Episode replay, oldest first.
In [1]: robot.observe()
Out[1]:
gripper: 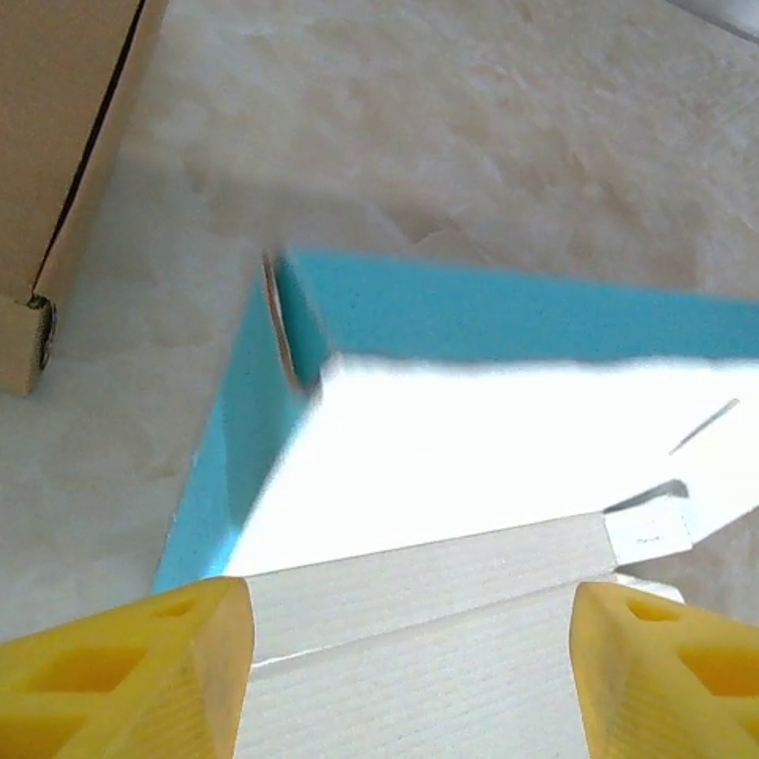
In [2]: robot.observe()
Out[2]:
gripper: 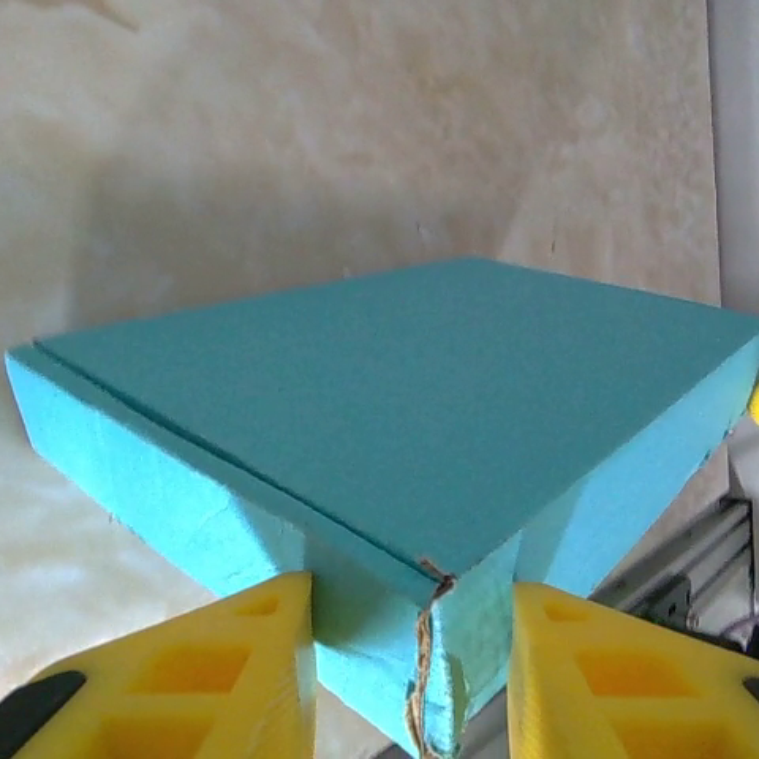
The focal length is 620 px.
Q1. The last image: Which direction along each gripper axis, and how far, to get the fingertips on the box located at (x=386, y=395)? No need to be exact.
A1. Left: 1 cm, up: 1 cm and forward: 5 cm

